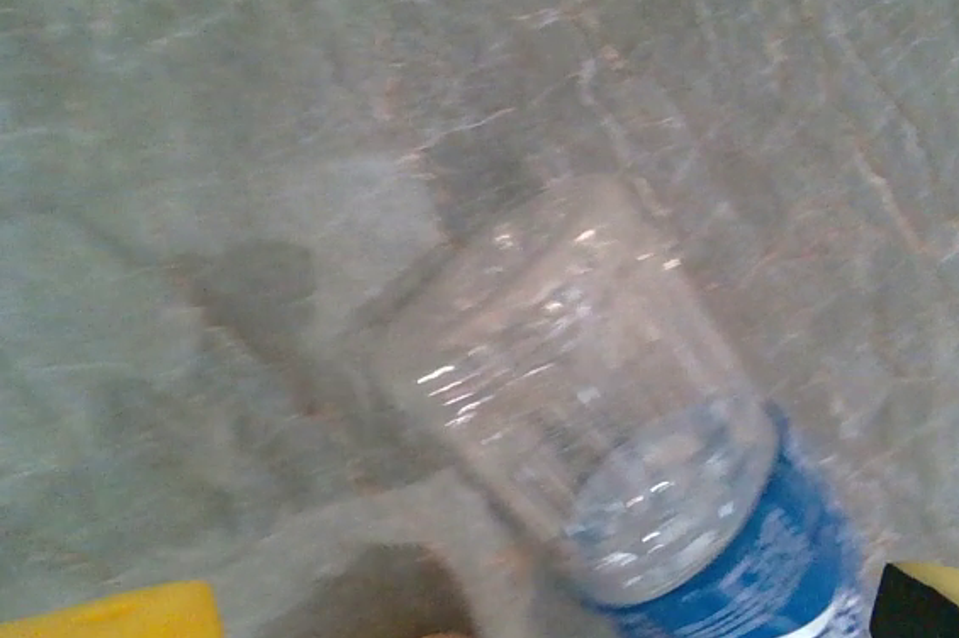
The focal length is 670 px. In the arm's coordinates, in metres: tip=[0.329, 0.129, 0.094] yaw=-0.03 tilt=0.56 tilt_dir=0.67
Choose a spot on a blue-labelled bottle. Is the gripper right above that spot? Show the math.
Blue-labelled bottle: pixel (564, 358)
Spot straight below the gripper: (403, 460)
Error right in the picture ≈ 0.015 m
Error up in the picture ≈ 0.031 m
Picture right, in the arm's axes = (cos(yaw), sin(yaw)) = (cos(-0.03), sin(-0.03)) = (1.000, -0.030)
Picture up, in the arm's axes = (-sin(yaw), cos(yaw)) = (0.030, 1.000)
Move = error right * picture right + error up * picture up = 0.015 * (1.000, -0.030) + 0.031 * (0.030, 1.000) = (0.016, 0.031) m
Goal = tip + move = (0.329, 0.129) + (0.016, 0.031) = (0.345, 0.160) m
Length of the move = sqrt(0.016^2 + 0.031^2) = 0.035 m
Lined up (within 0.02 m)? 0.035 >= 0.02, so no
